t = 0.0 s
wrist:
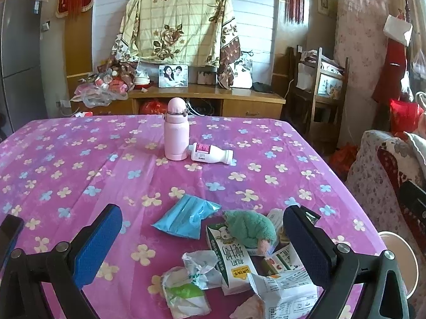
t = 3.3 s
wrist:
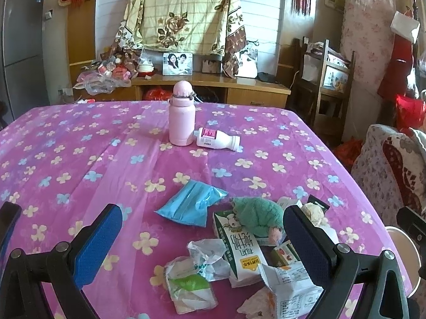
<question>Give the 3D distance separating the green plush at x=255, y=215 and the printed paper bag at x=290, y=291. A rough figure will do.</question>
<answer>115 mm</answer>
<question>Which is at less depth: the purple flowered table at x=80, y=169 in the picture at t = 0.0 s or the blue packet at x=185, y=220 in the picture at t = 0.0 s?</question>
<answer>the blue packet</answer>
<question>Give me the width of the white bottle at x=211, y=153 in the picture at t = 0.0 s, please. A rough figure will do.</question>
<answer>49 mm</answer>
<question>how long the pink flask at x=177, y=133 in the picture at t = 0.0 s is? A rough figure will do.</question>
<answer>171 mm</answer>
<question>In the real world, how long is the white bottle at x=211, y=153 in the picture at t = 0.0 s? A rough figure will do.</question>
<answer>117 mm</answer>
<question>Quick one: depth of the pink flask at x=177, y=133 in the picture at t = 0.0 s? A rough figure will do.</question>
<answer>490 mm</answer>
